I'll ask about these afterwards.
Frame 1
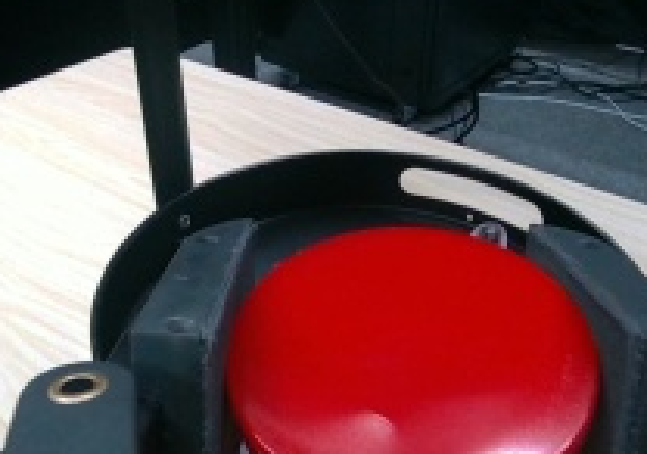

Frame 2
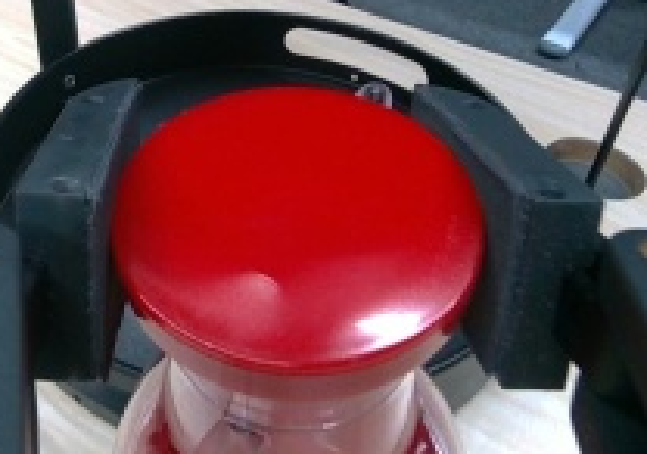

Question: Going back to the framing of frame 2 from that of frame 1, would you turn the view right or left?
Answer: Right

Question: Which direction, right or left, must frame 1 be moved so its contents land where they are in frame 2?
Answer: Left

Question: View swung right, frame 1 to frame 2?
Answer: Yes

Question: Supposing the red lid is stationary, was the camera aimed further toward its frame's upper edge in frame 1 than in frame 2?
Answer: Yes

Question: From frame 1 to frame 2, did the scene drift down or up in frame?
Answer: Up

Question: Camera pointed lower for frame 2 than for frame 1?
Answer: Yes

